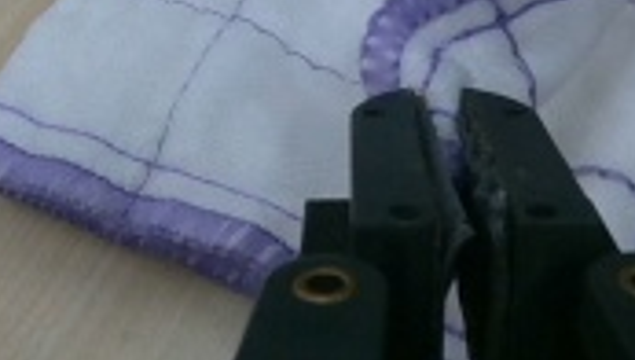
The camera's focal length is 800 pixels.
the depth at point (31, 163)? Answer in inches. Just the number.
5.9

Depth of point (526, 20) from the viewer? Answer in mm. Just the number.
150

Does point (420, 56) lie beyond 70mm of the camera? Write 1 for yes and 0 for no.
1

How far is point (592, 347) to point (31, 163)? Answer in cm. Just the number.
11.2

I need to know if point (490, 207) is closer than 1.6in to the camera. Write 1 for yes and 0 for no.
0

